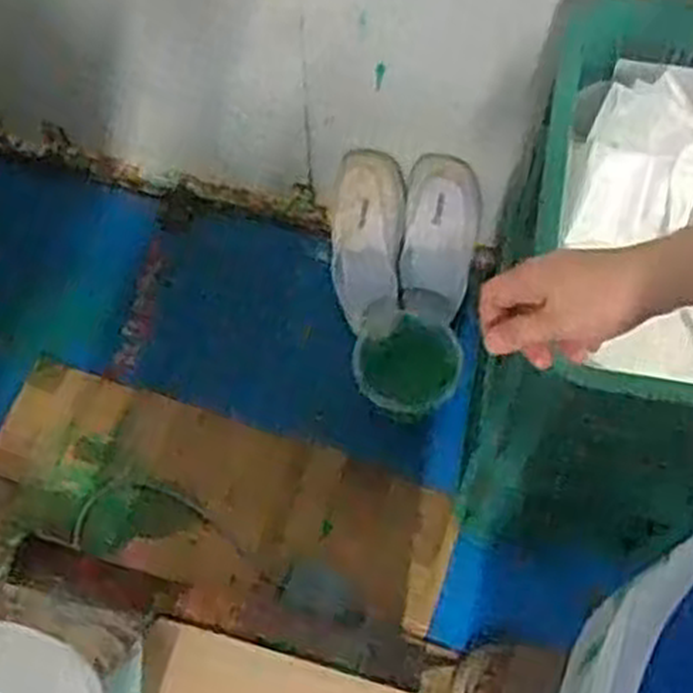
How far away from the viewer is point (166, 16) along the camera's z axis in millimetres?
1111

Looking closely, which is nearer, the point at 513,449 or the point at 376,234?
the point at 513,449

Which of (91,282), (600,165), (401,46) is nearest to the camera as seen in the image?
(600,165)

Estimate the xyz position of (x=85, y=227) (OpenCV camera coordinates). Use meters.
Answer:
(-0.380, -0.175, 1.411)

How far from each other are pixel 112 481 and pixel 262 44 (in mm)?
576

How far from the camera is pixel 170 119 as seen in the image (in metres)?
1.282

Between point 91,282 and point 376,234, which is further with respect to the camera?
point 91,282

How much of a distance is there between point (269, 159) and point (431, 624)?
2.112 feet

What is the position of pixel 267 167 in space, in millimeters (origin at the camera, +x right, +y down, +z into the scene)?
(-109, -248, 1327)

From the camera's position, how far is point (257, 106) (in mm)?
1220

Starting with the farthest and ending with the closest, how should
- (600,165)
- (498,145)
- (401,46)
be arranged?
(498,145)
(401,46)
(600,165)

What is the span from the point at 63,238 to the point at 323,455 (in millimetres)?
505

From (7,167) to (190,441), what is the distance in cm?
48.4

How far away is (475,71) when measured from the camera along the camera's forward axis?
41.63 inches

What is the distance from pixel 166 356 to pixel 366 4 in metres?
0.587

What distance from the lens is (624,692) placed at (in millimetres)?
497

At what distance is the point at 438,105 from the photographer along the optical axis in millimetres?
1126

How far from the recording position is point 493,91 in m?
1.082

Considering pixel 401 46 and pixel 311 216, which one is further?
pixel 311 216

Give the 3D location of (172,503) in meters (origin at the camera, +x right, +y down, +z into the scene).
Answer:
(-0.223, 0.201, 1.245)

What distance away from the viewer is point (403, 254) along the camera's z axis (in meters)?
1.260

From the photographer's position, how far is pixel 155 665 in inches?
26.78

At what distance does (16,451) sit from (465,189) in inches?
26.81
